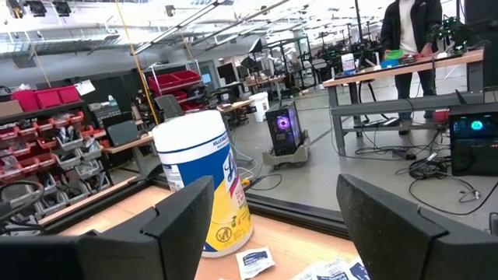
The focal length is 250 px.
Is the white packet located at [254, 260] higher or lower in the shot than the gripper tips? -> lower
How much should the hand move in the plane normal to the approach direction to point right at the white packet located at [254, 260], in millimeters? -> left: 3, down: 237
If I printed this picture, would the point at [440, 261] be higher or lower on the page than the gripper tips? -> lower
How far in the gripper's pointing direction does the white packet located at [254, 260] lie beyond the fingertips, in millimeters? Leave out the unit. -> 188
